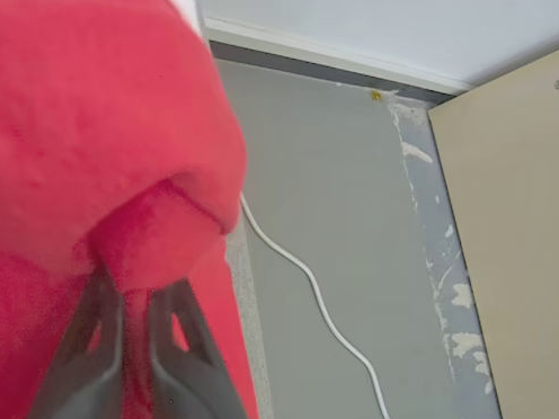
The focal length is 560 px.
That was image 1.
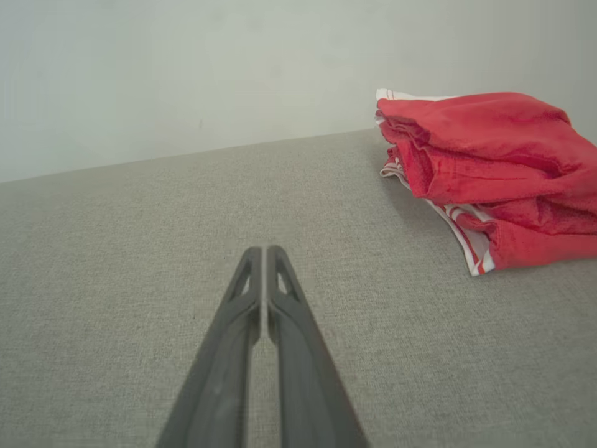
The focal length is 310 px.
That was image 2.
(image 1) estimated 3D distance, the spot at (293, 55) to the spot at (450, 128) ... 0.355 m
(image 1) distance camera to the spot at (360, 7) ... 0.726 m
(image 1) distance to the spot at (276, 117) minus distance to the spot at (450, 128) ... -0.191 m
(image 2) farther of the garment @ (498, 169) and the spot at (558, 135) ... the spot at (558, 135)
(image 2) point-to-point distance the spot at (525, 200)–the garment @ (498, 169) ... 0.028 m
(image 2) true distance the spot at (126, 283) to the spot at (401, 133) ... 0.258 m
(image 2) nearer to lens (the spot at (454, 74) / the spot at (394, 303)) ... the spot at (394, 303)
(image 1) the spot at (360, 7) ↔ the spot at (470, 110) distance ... 0.356 m
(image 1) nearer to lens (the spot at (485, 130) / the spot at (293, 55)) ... the spot at (293, 55)
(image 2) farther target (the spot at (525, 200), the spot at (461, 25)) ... the spot at (461, 25)
